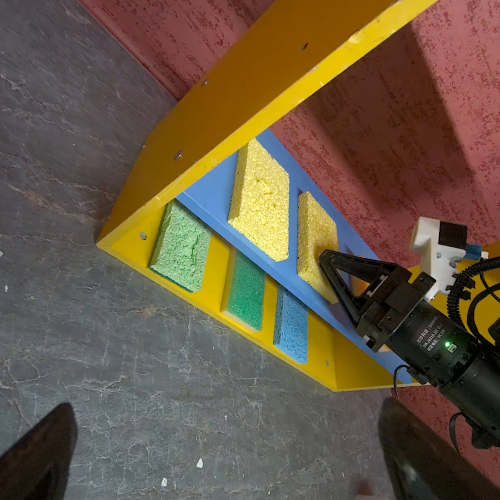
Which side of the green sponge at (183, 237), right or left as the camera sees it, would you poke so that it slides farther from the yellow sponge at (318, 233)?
right

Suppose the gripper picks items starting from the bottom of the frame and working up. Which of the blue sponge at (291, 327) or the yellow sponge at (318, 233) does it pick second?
the yellow sponge

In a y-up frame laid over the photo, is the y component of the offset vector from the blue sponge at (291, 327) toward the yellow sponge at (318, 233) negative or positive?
positive

